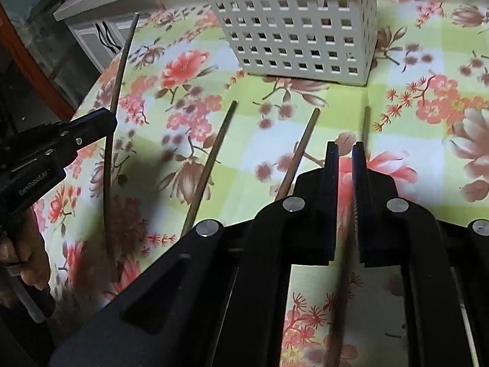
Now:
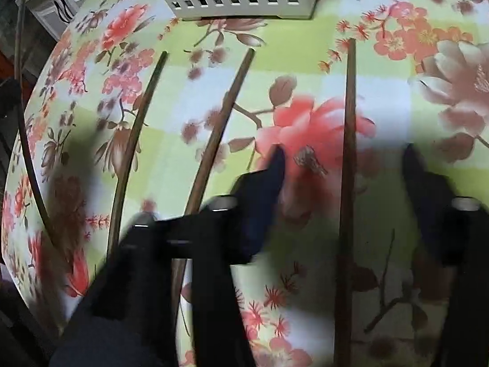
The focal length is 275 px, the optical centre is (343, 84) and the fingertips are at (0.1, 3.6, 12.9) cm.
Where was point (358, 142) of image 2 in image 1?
[404, 186]
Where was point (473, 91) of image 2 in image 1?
out of view
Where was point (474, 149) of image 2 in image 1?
out of view
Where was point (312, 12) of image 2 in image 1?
[366, 80]
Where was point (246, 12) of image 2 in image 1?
[310, 76]
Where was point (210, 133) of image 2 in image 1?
[284, 175]
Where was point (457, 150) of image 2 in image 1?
[476, 193]
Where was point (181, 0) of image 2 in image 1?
[252, 58]
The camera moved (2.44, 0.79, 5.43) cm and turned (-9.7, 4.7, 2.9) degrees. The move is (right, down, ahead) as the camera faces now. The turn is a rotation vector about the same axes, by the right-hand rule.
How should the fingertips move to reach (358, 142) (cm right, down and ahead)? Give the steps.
Match in image 1: (404, 186)
Lens distortion: too large to triangulate
Depth ≈ 15.7 cm
Right of the camera = (x − centre x) × depth ÷ focal length = (358 − 343) × 15.7 ÷ 275 = 0.9 cm
Down from the camera = (y − centre y) × depth ÷ focal length = (142 − 84) × 15.7 ÷ 275 = 3.3 cm
Offset = (right, down, depth) − fingertips = (0.9, 3.3, 15.7) − (0.1, 3.6, 12.9) = (0.8, -0.3, 2.8) cm
If I closed now, would that point be between the fingertips? no
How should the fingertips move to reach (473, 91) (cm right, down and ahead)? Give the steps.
Match in image 1: out of view, so can't triangulate
Depth ≈ 16.8 cm
Right of the camera ≈ 8.6 cm
Down from the camera ≈ 0.4 cm
Offset = (right, down, depth) − fingertips = (8.6, 0.4, 16.8) − (0.1, 3.6, 12.9) = (8.5, -3.2, 3.9) cm
If I closed now, would that point be between the fingertips? no
